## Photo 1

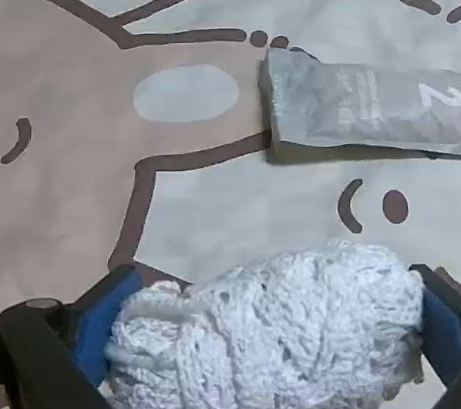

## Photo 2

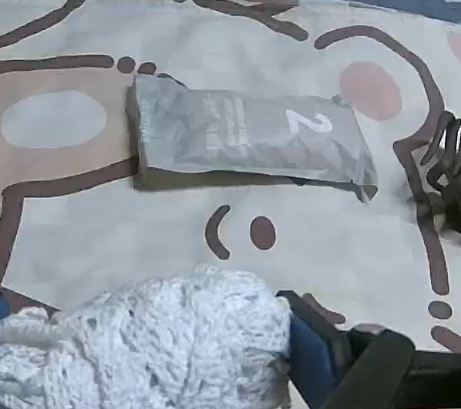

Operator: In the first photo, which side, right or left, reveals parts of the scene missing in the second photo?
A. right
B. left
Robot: B
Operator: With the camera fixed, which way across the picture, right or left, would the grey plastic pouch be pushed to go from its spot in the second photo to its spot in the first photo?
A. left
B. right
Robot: B
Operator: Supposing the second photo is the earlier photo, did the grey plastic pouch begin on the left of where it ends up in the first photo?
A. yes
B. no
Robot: A
